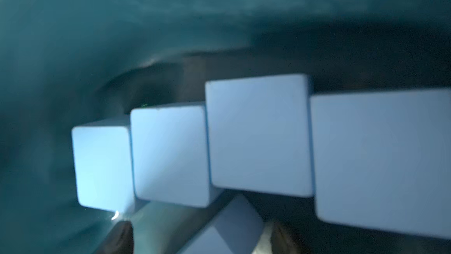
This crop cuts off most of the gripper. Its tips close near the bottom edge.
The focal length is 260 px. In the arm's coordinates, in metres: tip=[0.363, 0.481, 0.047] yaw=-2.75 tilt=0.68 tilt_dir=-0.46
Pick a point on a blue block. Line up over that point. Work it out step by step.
Blue block: pixel (167, 128)
Going straight down, the gripper lands at: (204, 238)
Error right in the image ≈ -0.007 m
Error up in the image ≈ 0.039 m
Image right, in the arm's axes = (cos(yaw), sin(yaw)) = (cos(-2.75), sin(-2.75)) = (-0.924, -0.382)
Image up, in the arm's axes = (-sin(yaw), cos(yaw)) = (0.382, -0.924)
Move = error right · image right + error up · image up = -0.007 · (-0.924, -0.382) + 0.039 · (0.382, -0.924) = (0.021, -0.033) m
New position = tip + move = (0.363, 0.481) + (0.021, -0.033) = (0.384, 0.448) m
Distance to move = √(0.021² + (-0.033)²) = 0.039 m
Lined up already (within 0.02 m)? 0.039 ≥ 0.02, so no
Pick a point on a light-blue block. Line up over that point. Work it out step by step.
Light-blue block: pixel (385, 138)
Going straight down, the gripper lands at: (204, 238)
Error right in the image ≈ 0.054 m
Error up in the image ≈ 0.039 m
Image right, in the arm's axes = (cos(yaw), sin(yaw)) = (cos(-2.75), sin(-2.75)) = (-0.924, -0.382)
Image up, in the arm's axes = (-sin(yaw), cos(yaw)) = (0.382, -0.924)
Move = error right · image right + error up · image up = 0.054 · (-0.924, -0.382) + 0.039 · (0.382, -0.924) = (-0.035, -0.057) m
New position = tip + move = (0.363, 0.481) + (-0.035, -0.057) = (0.328, 0.424) m
Distance to move = √((-0.035)² + (-0.057)²) = 0.067 m
Lined up already (within 0.02 m)? 0.067 ≥ 0.02, so no
